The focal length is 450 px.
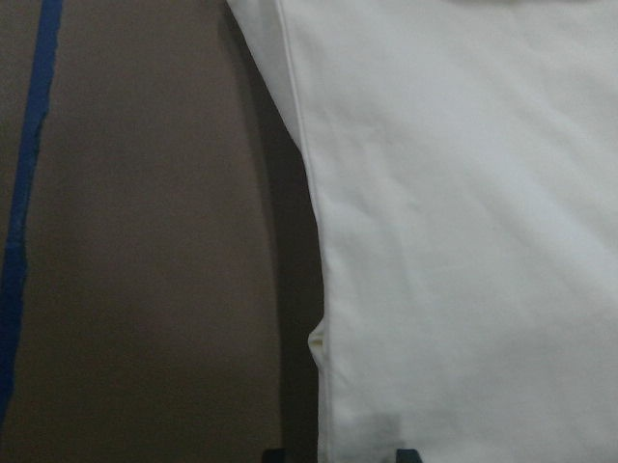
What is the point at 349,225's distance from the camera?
0.564 feet

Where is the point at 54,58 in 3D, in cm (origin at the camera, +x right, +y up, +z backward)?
(-11.6, 8.0, -20.3)

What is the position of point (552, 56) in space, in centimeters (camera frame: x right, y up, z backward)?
(11.9, 8.7, -22.0)

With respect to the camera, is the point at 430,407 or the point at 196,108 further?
the point at 196,108

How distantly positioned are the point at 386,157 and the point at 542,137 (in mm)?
80

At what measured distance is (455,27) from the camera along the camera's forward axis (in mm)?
217

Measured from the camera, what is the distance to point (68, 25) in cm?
20.8

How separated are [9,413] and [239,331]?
0.298 ft

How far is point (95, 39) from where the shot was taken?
0.207 metres

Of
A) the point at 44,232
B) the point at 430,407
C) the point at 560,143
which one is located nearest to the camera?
the point at 430,407

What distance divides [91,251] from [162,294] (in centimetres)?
3.5

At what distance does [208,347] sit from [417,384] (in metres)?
0.082

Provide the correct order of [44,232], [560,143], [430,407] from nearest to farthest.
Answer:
[430,407] < [44,232] < [560,143]

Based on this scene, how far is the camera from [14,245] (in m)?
0.183

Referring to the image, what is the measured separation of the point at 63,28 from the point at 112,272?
11.8 centimetres

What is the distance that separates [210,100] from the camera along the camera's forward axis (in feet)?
0.669

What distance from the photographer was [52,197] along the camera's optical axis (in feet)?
0.618

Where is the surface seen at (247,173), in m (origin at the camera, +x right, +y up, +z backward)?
(-0.027, 0.027, -0.197)

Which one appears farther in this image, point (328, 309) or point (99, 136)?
point (99, 136)

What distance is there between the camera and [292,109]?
185 mm

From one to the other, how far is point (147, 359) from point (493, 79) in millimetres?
197

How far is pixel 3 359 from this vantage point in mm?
173

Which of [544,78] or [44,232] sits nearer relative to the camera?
[44,232]
